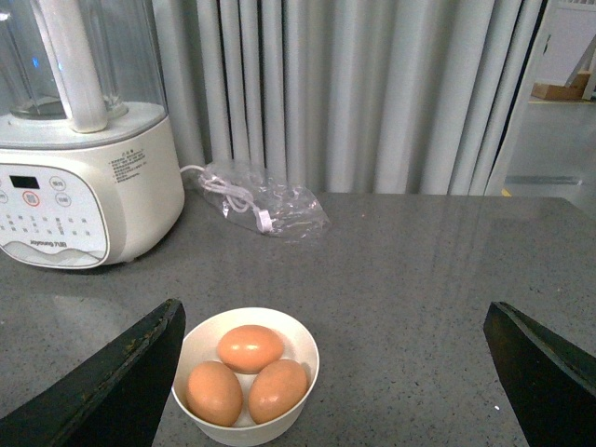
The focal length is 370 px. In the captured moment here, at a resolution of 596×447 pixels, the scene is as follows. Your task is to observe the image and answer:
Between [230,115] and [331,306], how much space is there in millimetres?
374

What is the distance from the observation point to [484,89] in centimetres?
57.4

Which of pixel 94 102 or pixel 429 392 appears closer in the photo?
pixel 429 392

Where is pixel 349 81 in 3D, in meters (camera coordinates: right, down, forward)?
(0.081, -0.233, 0.586)

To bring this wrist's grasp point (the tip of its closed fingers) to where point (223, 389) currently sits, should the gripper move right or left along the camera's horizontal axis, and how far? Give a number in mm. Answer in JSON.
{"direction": "left", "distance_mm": 64}

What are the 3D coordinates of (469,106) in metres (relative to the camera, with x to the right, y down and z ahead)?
(0.277, -0.197, 0.597)

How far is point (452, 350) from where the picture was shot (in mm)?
363

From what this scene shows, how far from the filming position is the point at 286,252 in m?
0.51

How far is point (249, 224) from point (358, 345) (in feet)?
0.89

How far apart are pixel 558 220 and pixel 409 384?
43.7cm

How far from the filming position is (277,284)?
1.483ft

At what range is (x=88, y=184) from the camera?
38.6 centimetres

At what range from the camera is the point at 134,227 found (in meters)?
0.45

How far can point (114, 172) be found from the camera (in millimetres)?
405

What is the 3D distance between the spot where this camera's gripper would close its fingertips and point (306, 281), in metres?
0.36

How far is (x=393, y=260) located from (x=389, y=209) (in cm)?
14.6

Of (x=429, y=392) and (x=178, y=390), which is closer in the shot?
(x=178, y=390)

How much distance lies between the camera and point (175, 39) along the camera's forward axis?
1.797 feet

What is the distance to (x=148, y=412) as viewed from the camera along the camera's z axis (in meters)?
0.08

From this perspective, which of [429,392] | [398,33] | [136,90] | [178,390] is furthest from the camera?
[398,33]

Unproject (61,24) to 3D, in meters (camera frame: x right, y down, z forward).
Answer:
(-0.222, -0.191, 0.345)

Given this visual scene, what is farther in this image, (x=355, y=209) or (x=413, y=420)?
(x=355, y=209)

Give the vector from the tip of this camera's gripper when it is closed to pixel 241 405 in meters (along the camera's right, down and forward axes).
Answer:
(-0.052, 0.114, 0.184)

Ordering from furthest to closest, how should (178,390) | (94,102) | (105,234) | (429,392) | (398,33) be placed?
1. (398,33)
2. (105,234)
3. (94,102)
4. (429,392)
5. (178,390)

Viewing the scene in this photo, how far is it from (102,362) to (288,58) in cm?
56.5

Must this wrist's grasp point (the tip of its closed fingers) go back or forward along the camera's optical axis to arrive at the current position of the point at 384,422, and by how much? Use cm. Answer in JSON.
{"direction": "forward", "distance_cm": 19.9}

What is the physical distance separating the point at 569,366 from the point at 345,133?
59.5cm
